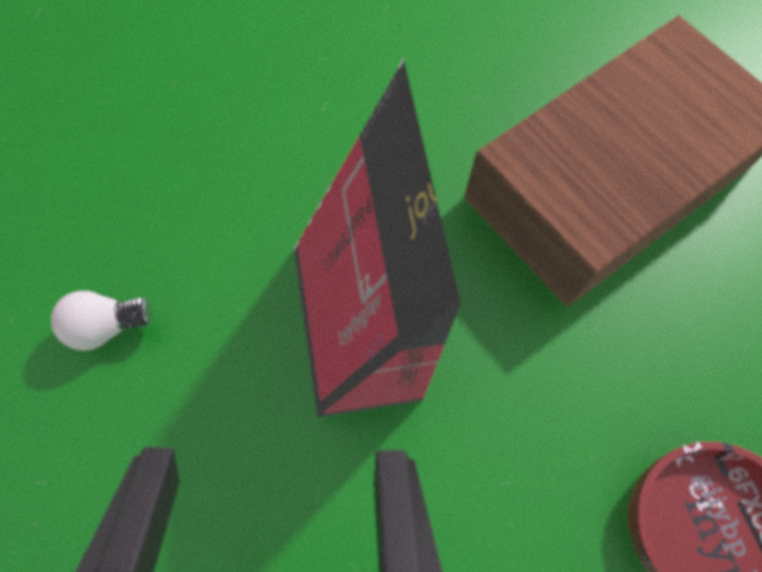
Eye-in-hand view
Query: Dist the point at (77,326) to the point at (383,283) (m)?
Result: 0.13
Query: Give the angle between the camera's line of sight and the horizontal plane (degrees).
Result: 66
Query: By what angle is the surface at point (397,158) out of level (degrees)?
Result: 67
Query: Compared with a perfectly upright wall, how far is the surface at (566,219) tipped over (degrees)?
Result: 90
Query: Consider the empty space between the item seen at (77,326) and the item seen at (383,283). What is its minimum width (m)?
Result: 0.06
